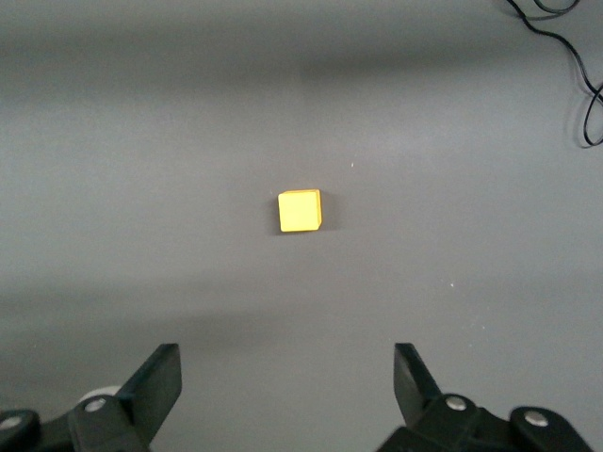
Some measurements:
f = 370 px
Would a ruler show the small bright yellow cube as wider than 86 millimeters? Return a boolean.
false
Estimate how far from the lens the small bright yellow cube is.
480 millimeters
